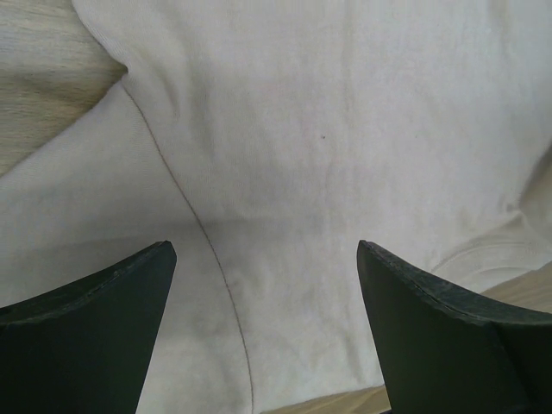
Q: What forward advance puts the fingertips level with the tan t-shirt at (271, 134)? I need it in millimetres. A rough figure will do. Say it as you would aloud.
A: Fifty-five millimetres
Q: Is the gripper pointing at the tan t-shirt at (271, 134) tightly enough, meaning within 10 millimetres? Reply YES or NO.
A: NO
